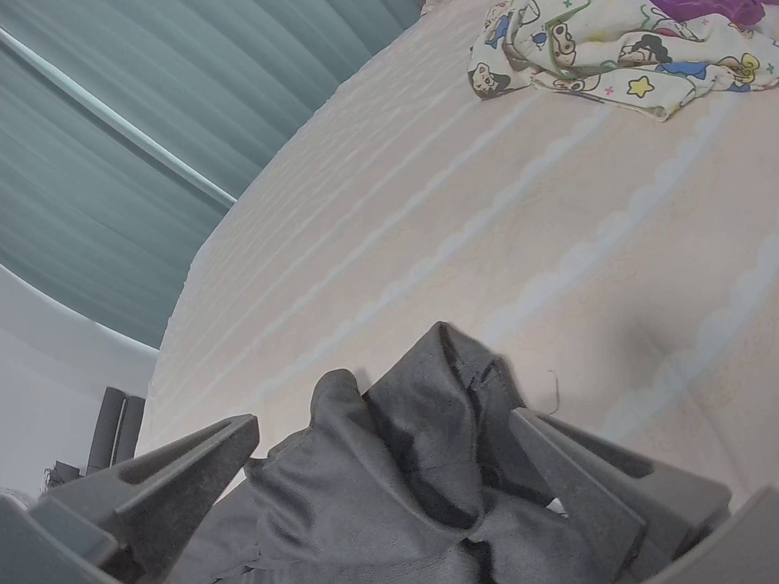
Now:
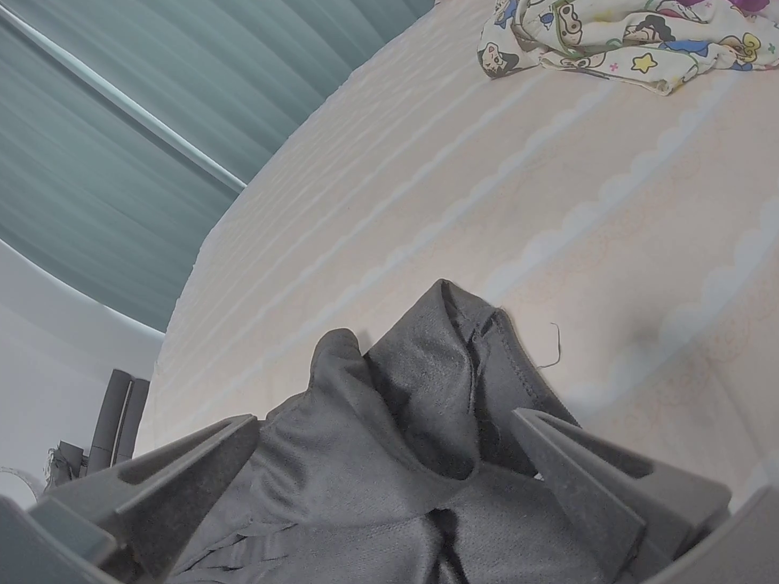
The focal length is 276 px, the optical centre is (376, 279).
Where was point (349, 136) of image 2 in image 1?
[339, 155]
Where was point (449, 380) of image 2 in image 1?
[451, 427]
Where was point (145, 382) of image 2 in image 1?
[140, 401]
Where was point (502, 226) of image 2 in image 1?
[499, 265]
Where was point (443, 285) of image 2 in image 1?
[441, 328]
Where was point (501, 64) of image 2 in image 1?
[492, 85]
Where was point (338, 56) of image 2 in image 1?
[325, 69]
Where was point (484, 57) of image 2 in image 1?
[474, 78]
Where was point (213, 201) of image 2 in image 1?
[203, 217]
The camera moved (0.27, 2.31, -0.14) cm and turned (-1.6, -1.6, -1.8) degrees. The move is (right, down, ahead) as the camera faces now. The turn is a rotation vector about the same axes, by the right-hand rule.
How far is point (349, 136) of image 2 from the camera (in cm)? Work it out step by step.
In image 1: (339, 155)
Lens distortion: too large to triangulate
Depth ≈ 47.9 cm
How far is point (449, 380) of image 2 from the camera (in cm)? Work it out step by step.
In image 1: (451, 427)
Lens distortion: too large to triangulate
Depth ≈ 12.9 cm
